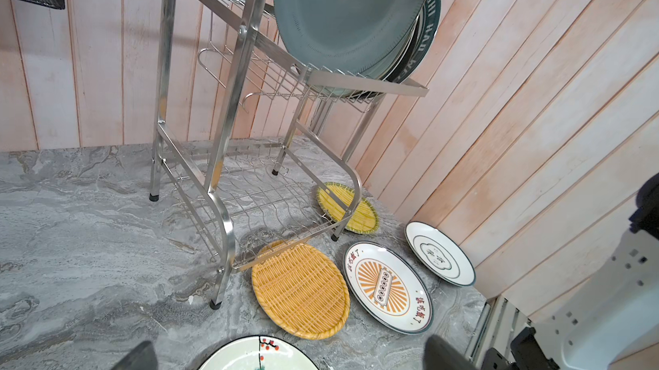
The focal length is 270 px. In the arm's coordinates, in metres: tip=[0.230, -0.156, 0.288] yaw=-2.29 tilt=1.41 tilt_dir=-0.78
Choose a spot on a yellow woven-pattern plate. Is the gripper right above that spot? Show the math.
Yellow woven-pattern plate: pixel (298, 283)
Going straight down, the gripper lands: below the image
Error right in the image ≈ 0.117 m
Error up in the image ≈ 0.252 m
Image right, in the arm's axes = (cos(yaw), sin(yaw)) = (cos(-2.29), sin(-2.29)) = (-0.659, -0.752)
Image up, in the arm's axes = (-sin(yaw), cos(yaw)) = (0.752, -0.659)
Move = error right × image right + error up × image up = 0.117 × (-0.659, -0.752) + 0.252 × (0.752, -0.659) = (0.112, -0.254) m
Target = tip + move = (0.230, -0.156) + (0.112, -0.254) = (0.342, -0.410) m
Distance to move = √(0.112² + (-0.254)²) = 0.278 m
Lined up (within 0.02 m)? 0.278 ≥ 0.02, so no
